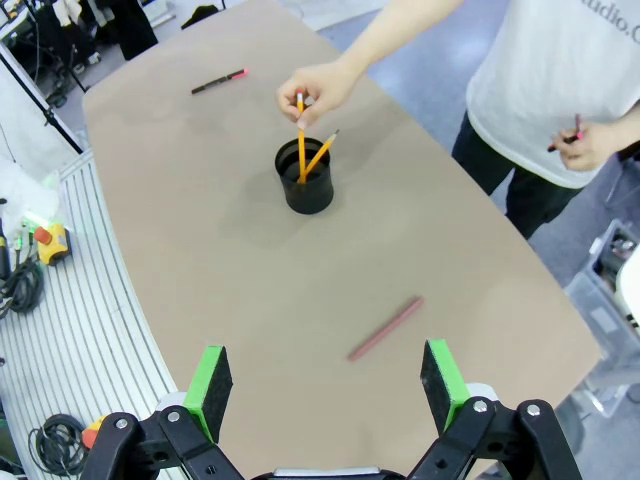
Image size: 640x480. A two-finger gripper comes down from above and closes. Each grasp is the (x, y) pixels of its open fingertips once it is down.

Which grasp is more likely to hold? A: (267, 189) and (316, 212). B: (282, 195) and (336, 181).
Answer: B

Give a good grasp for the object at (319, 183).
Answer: [[280, 193], [336, 181]]

